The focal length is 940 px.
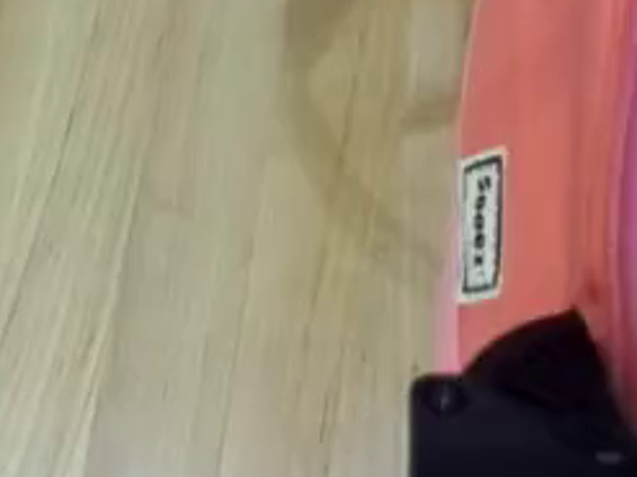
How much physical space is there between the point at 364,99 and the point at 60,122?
0.115 m

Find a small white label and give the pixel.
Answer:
(480,225)

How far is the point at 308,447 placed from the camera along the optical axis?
27.8cm

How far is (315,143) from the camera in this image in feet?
1.038

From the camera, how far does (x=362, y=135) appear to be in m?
0.312

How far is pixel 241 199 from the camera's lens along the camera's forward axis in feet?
1.041

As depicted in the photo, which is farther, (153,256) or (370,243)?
(153,256)

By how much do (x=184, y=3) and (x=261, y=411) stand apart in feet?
0.521

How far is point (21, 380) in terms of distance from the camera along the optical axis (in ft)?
1.042

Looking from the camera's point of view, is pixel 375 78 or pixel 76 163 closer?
pixel 375 78

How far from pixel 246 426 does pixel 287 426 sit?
0.044 feet

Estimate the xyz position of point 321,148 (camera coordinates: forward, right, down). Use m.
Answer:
(0.315, 0.001, -0.030)

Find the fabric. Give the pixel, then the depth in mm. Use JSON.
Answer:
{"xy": [633, 140], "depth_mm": 177}

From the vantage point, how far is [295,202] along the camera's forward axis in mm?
310

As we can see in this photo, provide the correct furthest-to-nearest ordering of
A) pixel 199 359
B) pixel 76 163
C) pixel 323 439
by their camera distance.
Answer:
pixel 76 163, pixel 199 359, pixel 323 439

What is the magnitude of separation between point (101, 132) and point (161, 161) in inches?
1.11

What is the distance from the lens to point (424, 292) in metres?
0.285

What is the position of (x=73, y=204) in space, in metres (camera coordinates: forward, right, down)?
(0.338, -0.085, -0.011)

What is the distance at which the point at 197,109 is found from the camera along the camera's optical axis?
0.336 metres
